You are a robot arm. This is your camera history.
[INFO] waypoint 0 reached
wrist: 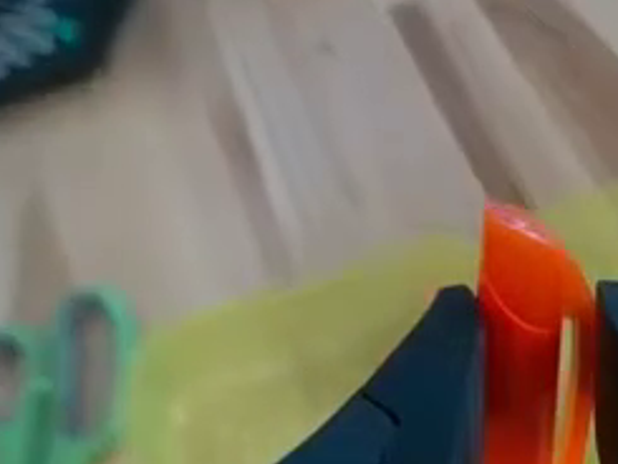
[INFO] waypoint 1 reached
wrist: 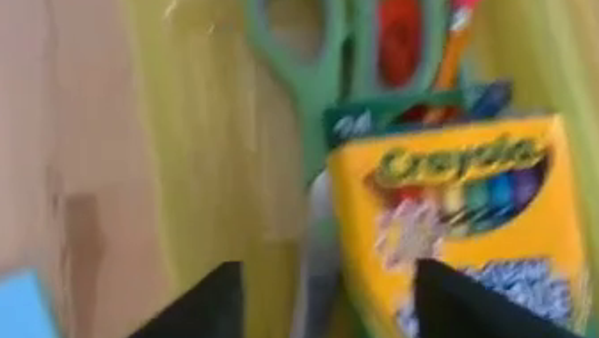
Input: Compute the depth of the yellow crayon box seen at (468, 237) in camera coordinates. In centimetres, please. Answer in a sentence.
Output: I'd estimate 18.3 centimetres.
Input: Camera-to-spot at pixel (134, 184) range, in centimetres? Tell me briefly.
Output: Close to 22.2 centimetres.
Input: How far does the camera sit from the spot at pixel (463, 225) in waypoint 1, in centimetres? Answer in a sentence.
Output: I'd say 18.4 centimetres.
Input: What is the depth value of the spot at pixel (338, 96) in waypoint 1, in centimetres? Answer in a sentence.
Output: I'd estimate 21.8 centimetres.
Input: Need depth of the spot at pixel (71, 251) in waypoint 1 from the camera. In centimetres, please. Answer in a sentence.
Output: That's 21.7 centimetres.
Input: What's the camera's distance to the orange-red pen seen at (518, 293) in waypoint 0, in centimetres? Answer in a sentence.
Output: That's 9.9 centimetres.
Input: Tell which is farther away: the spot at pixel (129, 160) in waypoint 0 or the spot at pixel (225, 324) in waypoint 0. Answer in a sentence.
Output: It's the spot at pixel (129, 160) in waypoint 0.
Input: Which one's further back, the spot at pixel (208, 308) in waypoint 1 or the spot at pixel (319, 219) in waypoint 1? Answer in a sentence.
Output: The spot at pixel (319, 219) in waypoint 1 is deeper.
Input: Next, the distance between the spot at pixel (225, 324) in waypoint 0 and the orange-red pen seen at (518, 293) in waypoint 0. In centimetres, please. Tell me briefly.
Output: Looks like 25.9 centimetres.
